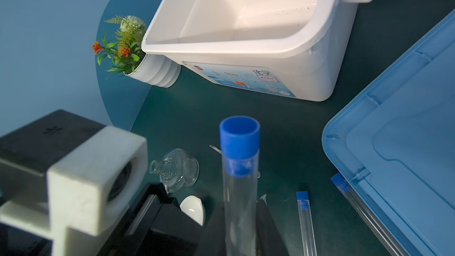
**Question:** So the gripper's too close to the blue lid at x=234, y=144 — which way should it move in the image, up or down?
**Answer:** down

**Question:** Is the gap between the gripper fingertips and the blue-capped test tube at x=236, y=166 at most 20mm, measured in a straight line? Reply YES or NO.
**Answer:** NO

